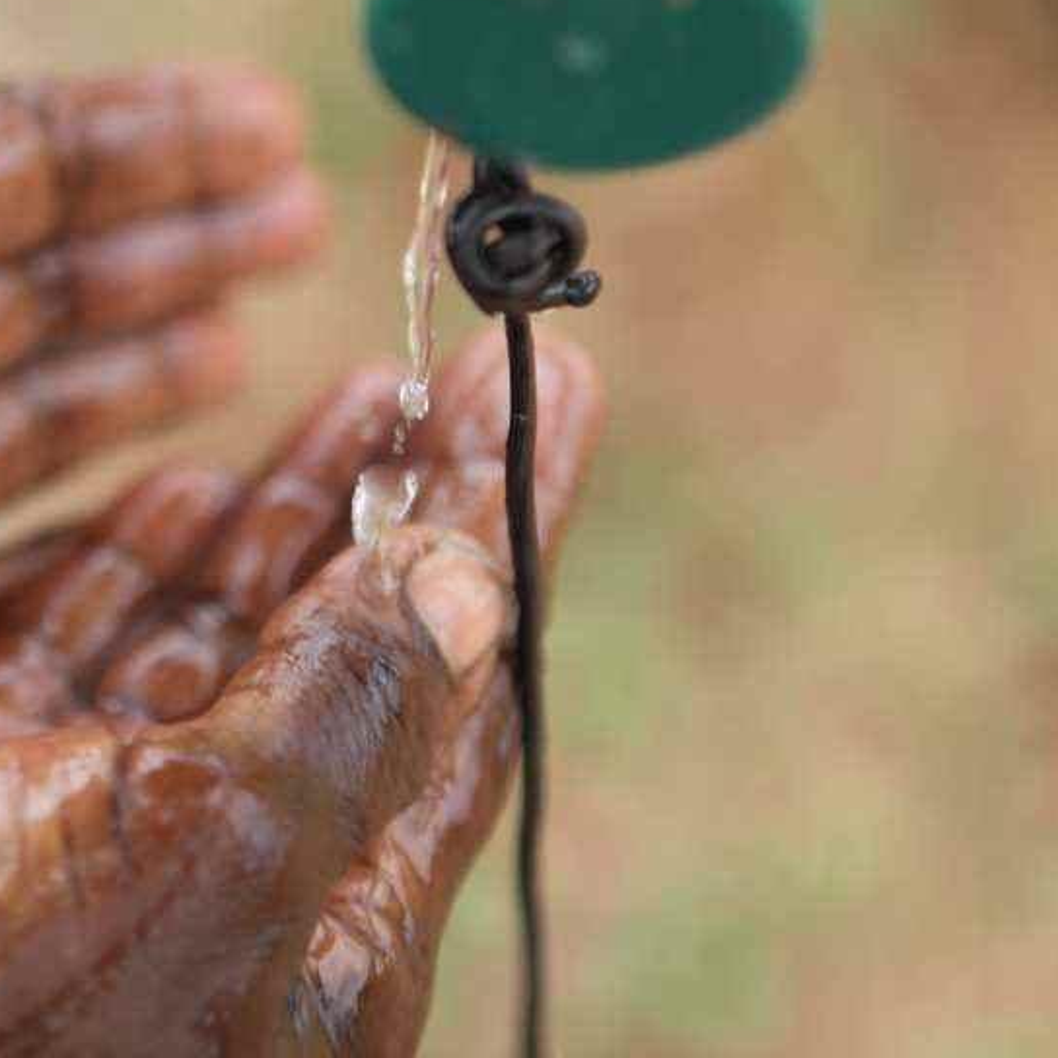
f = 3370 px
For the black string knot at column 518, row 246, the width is 1.8 cm.
